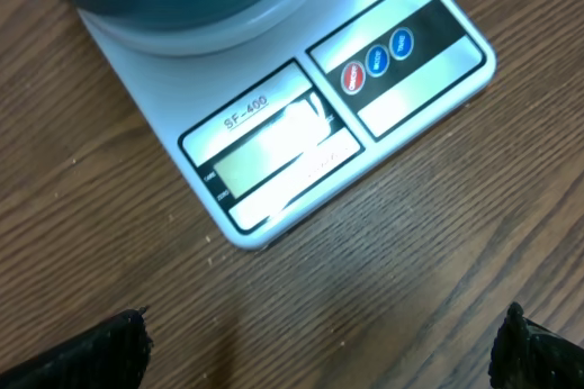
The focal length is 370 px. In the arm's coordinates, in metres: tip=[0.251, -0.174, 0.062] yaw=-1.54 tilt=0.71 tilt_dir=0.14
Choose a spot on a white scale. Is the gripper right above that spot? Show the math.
White scale: pixel (279, 112)
Where the gripper would land: (339, 316)
Offset right in the image ≈ -0.026 m
Offset up in the image ≈ 0.091 m
Image right, in the arm's axes = (cos(yaw), sin(yaw)) = (cos(-1.54), sin(-1.54)) = (0.031, -1.000)
Image up, in the arm's axes = (-sin(yaw), cos(yaw)) = (1.000, 0.031)
Move = offset right × image right + offset up × image up = -0.026 × (0.031, -1.000) + 0.091 × (1.000, 0.031) = (0.090, 0.029) m
Target = tip + move = (0.251, -0.174) + (0.090, 0.029) = (0.341, -0.145) m
Distance to move = √(0.090² + 0.029²) = 0.095 m
Lined up (within 0.02 m)? 0.095 ≥ 0.02, so no
